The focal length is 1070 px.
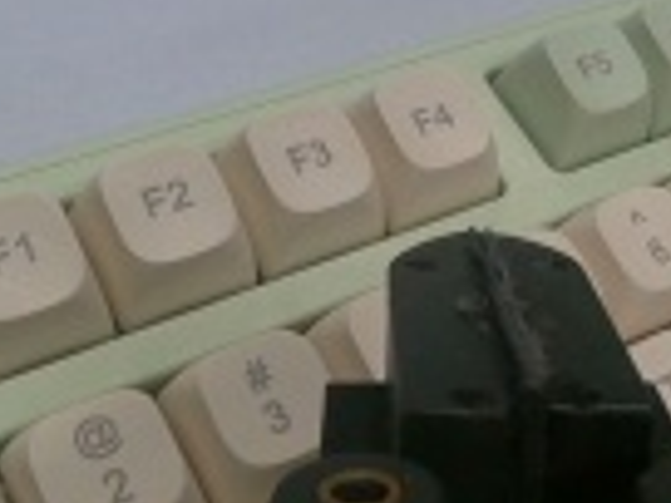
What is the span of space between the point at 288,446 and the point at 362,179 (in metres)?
0.037

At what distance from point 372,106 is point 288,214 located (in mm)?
21

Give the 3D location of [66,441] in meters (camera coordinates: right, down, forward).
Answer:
(-0.027, 0.019, 0.109)

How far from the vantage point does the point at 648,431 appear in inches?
2.97

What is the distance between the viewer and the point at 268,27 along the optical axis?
0.207 m

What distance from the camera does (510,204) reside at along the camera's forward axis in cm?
14.9

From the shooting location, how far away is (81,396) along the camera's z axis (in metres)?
0.120

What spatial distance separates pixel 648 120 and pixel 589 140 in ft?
0.040

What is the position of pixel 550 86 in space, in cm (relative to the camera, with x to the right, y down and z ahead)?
(3.0, -2.3, 15.2)

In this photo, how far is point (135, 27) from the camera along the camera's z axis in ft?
0.658

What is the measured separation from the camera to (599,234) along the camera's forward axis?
138mm

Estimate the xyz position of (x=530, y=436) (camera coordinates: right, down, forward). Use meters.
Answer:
(0.014, 0.013, 0.076)

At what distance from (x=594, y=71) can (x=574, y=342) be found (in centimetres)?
8.1

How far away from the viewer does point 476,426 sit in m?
0.076

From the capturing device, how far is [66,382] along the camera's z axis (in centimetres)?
12.1

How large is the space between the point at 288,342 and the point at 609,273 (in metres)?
0.044

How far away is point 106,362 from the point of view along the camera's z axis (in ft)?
0.404
